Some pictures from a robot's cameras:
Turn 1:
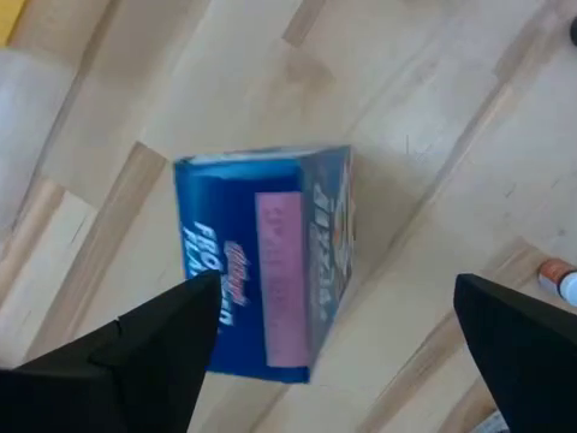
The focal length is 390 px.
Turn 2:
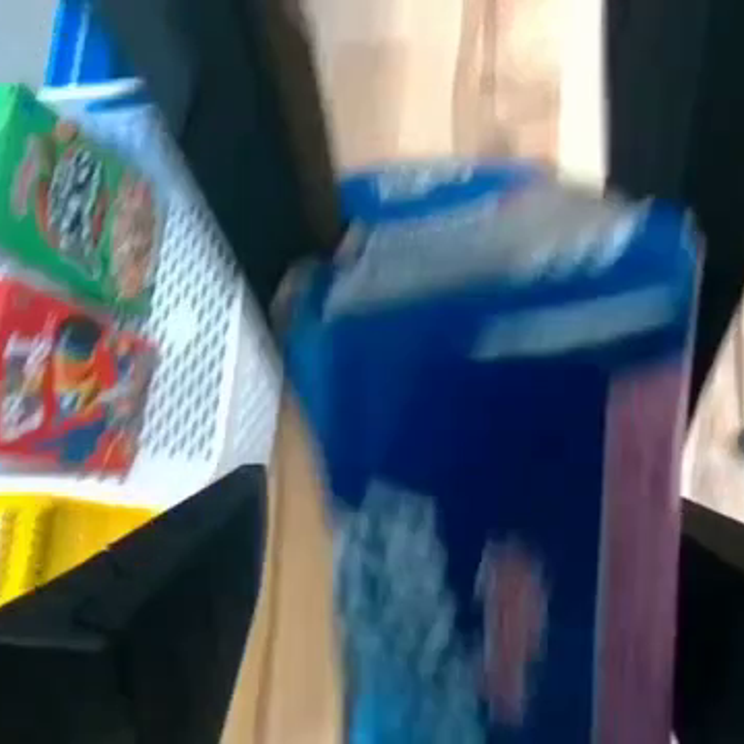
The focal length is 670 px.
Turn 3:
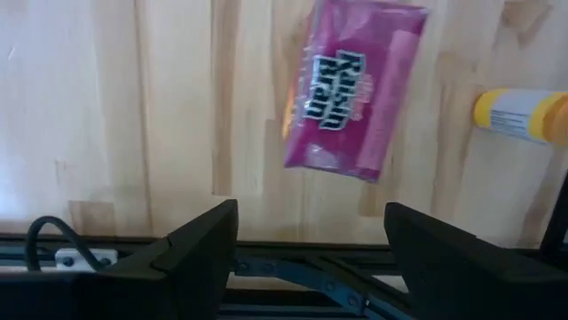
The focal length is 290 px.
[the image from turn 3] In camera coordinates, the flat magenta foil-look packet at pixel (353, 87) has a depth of 11.0 cm.
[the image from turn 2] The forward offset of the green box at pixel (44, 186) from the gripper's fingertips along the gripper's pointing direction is 21.9 cm.
